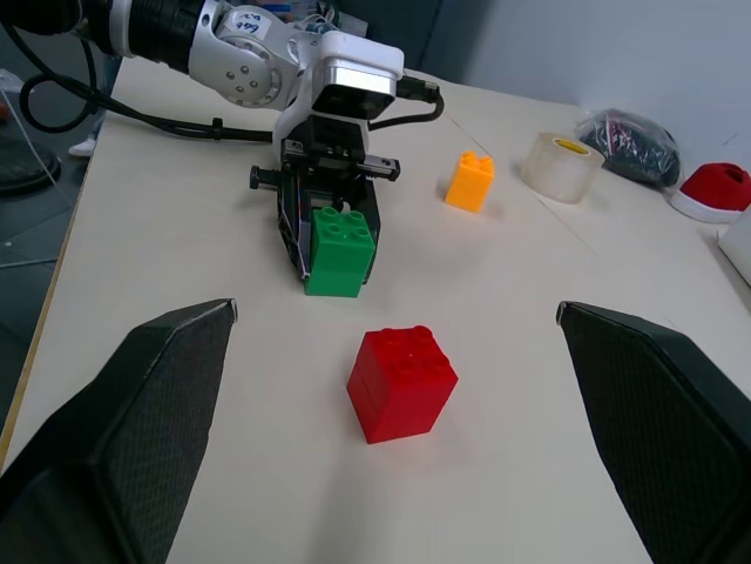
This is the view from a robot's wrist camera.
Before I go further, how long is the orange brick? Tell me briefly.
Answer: Around 45 millimetres, longest side.
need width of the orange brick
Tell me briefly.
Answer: 31 millimetres or so.
